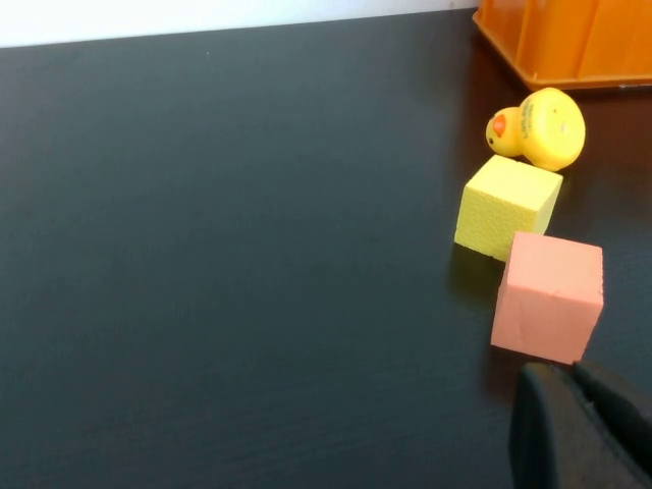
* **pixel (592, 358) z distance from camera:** 24.2 cm
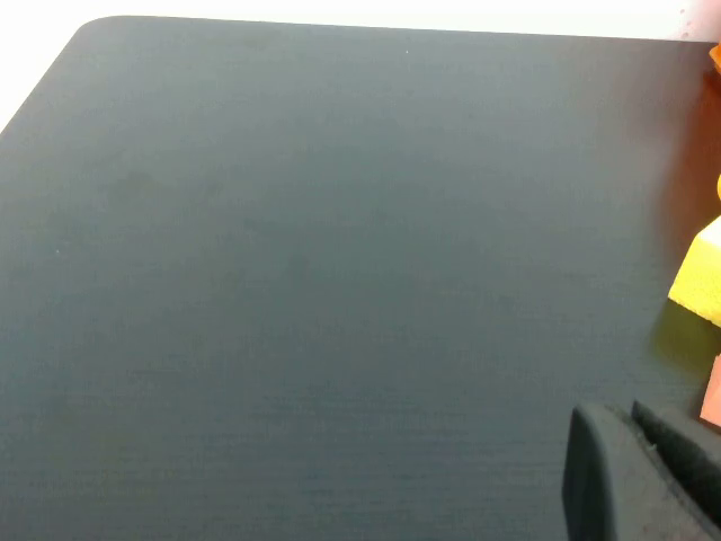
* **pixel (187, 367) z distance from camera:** 25.1 cm
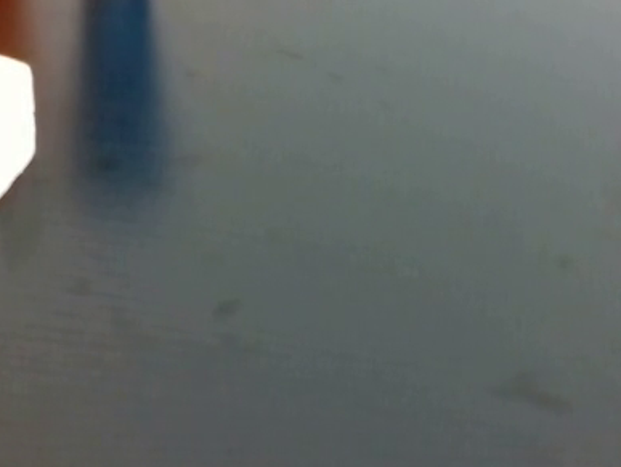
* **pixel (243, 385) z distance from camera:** 24.7 cm
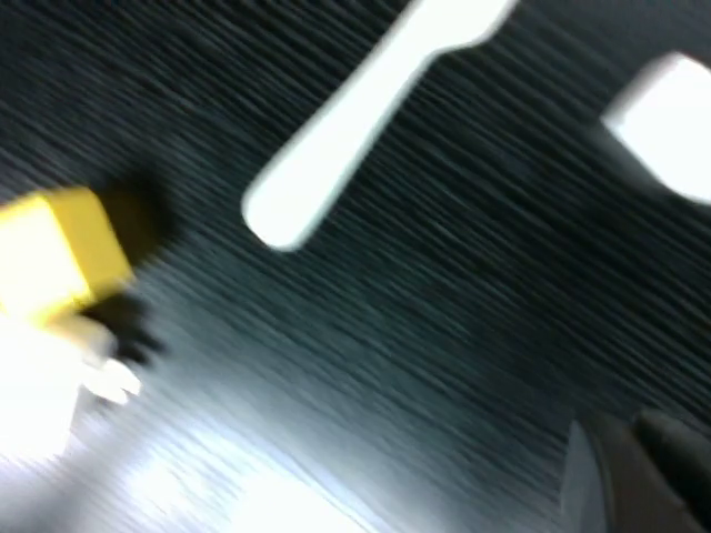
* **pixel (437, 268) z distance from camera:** 26.1 cm
